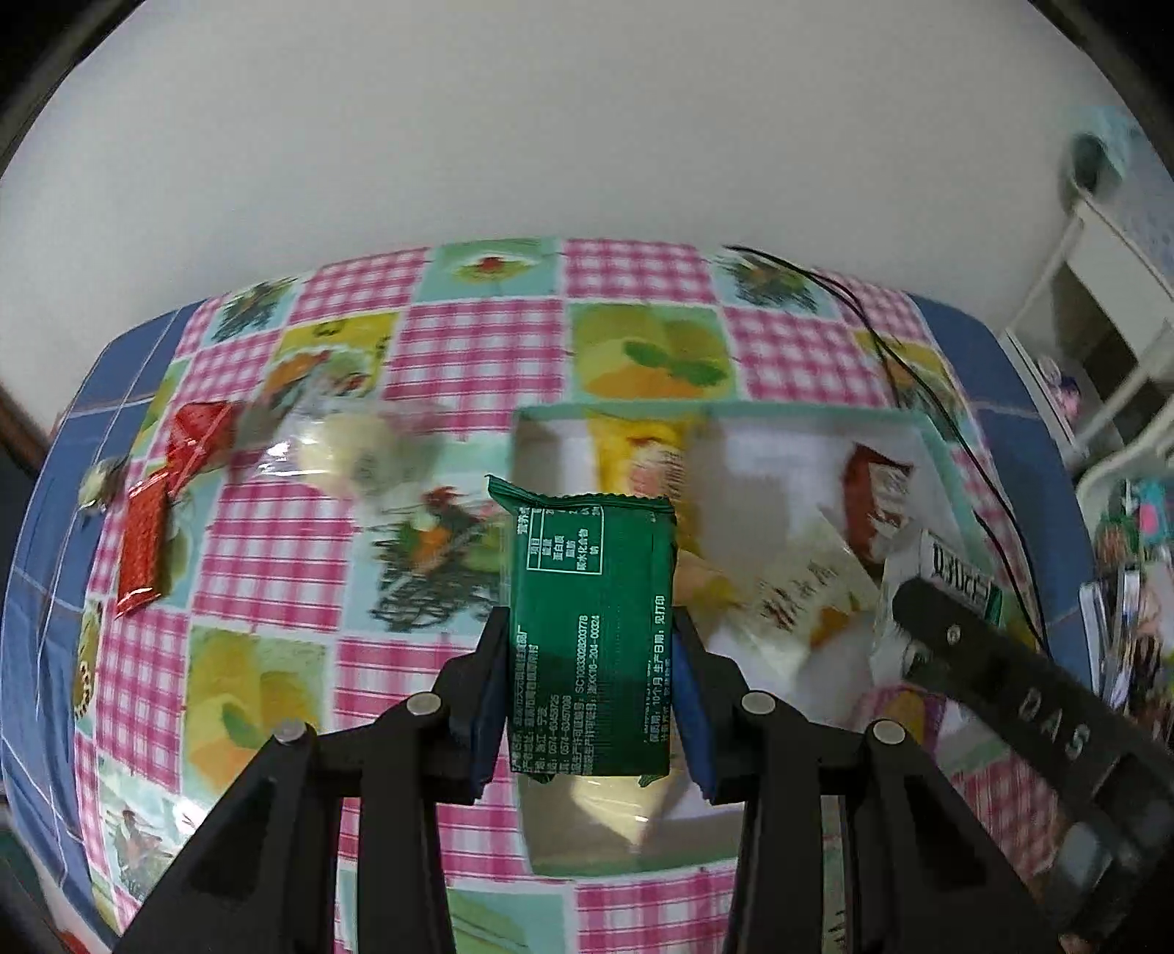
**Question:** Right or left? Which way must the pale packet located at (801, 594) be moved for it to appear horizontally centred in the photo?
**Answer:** left

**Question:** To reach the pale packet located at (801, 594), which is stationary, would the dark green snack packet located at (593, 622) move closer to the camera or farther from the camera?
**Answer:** farther

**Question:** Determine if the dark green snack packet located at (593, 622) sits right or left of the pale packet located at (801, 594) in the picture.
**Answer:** left

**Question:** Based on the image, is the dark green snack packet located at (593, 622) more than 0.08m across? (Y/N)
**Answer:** N

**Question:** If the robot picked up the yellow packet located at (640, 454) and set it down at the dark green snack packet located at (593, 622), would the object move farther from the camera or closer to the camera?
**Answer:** closer

